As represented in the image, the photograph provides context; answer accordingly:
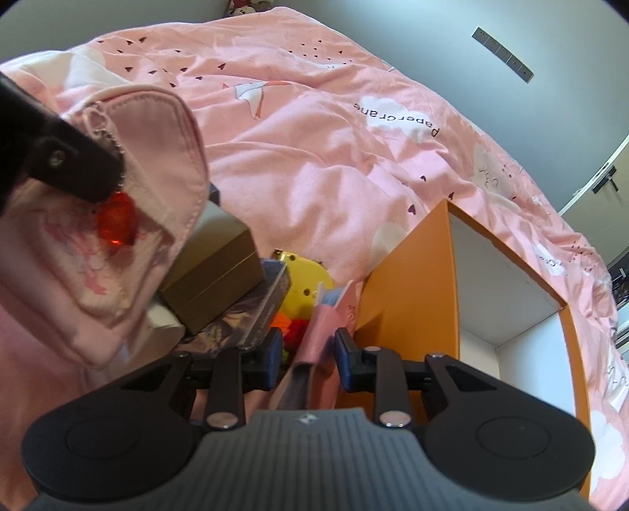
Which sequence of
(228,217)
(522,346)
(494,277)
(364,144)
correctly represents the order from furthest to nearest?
1. (364,144)
2. (522,346)
3. (494,277)
4. (228,217)

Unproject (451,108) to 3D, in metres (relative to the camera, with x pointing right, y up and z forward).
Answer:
(0.340, 0.373, 0.574)

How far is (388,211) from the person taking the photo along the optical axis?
29.7 cm

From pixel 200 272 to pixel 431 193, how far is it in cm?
38.3

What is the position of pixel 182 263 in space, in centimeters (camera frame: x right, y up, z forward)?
(-6.4, 0.1, 14.0)

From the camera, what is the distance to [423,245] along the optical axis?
20.2 centimetres

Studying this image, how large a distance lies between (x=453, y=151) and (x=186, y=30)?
588 mm

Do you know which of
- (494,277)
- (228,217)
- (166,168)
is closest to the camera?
(166,168)

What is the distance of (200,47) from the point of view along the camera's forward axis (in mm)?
417

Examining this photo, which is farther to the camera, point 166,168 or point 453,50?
point 453,50

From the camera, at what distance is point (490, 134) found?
4.772 feet

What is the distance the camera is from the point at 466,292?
0.867 ft

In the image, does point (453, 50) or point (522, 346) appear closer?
point (522, 346)

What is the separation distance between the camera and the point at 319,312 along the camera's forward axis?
0.154 metres

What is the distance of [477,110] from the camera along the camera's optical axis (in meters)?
1.402

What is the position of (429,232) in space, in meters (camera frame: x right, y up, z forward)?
(0.087, 0.024, 0.201)

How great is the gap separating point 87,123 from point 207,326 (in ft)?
0.426

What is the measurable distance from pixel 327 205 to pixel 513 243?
1.367 feet

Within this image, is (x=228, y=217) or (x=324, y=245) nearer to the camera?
(x=228, y=217)

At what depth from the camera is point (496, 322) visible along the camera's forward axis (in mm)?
284

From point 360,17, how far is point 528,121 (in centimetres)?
120.4

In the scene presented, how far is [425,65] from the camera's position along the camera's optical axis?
1.362 meters

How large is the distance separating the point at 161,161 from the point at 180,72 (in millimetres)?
380
